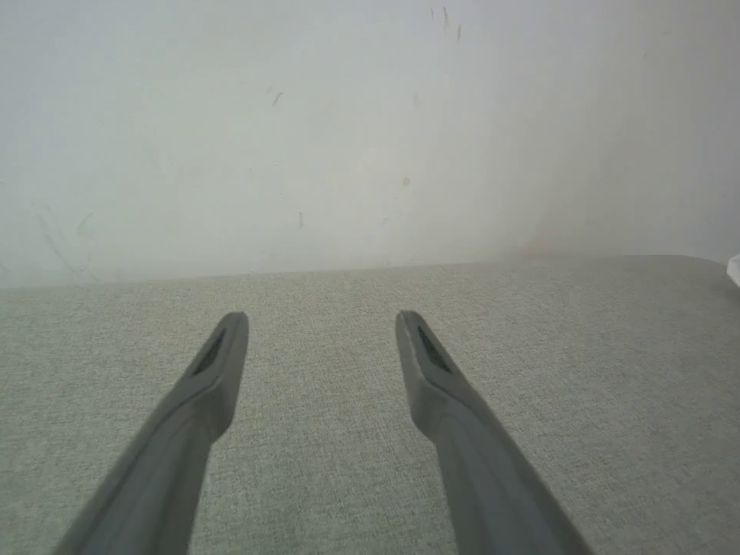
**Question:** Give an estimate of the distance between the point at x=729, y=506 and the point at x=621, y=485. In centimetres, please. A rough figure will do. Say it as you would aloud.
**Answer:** five centimetres

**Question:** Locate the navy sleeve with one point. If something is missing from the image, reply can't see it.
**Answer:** can't see it

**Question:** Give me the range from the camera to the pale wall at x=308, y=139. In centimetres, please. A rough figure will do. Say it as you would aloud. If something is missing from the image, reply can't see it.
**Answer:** thirty-eight centimetres

